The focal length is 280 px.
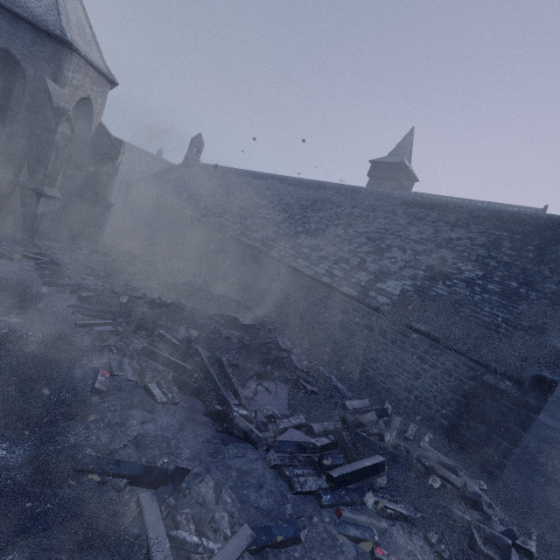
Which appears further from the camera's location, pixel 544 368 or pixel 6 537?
pixel 544 368

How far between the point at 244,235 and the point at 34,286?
35.6ft

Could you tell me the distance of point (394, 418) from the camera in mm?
7684

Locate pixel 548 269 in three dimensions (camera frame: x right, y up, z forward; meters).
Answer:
(9.38, 0.35, 9.79)

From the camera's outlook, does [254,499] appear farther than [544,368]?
No

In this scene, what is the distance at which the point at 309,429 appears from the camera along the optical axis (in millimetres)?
5902

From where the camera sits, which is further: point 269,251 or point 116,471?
point 269,251

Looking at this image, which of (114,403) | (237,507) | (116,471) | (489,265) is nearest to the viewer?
(116,471)

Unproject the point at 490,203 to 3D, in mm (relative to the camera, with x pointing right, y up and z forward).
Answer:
(18507, 6733, 24625)

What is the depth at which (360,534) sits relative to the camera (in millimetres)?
4500

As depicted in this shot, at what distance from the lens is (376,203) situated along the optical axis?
17.0 meters

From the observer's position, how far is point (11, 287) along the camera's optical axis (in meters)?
7.49

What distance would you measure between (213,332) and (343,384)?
4.74 m

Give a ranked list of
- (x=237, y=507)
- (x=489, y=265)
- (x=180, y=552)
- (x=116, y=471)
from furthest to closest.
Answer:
(x=489, y=265)
(x=237, y=507)
(x=116, y=471)
(x=180, y=552)

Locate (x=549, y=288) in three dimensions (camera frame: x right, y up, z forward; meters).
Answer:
(8.84, -0.27, 9.17)

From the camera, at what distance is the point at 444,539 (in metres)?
4.96

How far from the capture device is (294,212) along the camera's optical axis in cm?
1855

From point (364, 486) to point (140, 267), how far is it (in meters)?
11.2

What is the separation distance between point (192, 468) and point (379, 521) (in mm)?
3340

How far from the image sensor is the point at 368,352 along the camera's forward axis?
1032 cm

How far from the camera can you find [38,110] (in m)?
10.2

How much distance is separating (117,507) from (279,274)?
11558 mm

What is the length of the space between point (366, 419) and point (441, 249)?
8.36m
